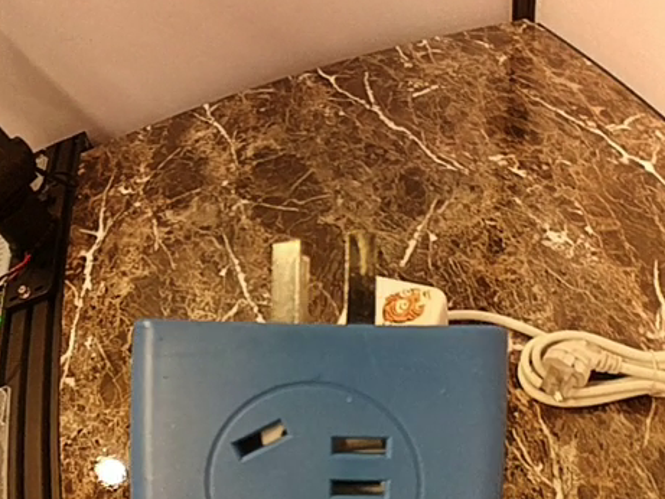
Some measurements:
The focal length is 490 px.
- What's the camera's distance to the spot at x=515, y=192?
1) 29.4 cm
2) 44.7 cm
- 2
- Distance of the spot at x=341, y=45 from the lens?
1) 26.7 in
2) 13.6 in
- 1
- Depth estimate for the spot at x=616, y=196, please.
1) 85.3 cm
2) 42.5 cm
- 2
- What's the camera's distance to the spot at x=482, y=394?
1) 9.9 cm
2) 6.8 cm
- 2
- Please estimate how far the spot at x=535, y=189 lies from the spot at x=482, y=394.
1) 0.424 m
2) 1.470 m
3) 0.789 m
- 1
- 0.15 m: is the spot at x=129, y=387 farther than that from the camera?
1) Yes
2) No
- 1
